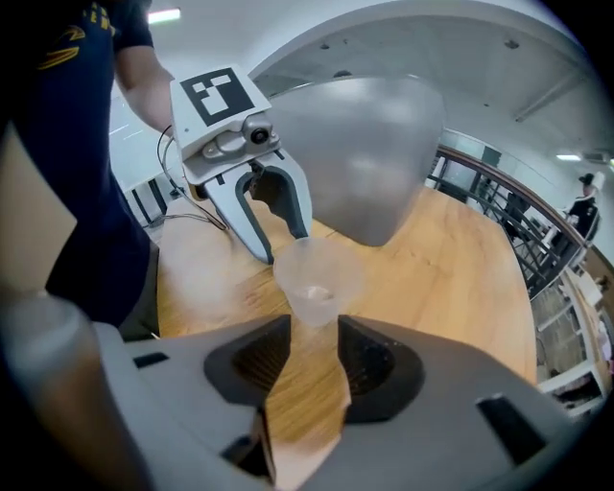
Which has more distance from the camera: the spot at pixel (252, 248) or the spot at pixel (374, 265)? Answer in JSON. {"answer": "spot at pixel (374, 265)"}
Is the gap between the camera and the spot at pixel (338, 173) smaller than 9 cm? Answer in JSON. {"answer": false}
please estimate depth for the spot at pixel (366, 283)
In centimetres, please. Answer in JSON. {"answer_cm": 19.4}
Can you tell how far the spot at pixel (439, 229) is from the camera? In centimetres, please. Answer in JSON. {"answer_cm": 30.0}
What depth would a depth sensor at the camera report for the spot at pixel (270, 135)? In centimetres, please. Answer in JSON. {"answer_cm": 11.4}
